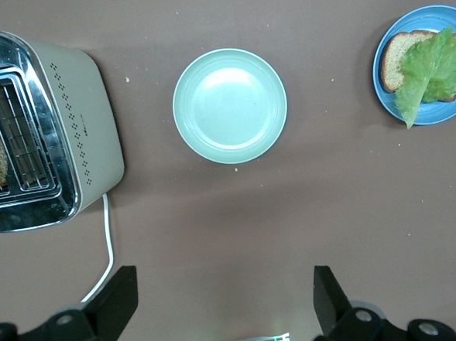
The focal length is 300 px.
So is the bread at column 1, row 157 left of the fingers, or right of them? That's left.
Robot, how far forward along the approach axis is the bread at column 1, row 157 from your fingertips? Something like 22.1 cm.
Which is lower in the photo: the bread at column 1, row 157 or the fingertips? In the photo, the fingertips appear lower than the bread at column 1, row 157.
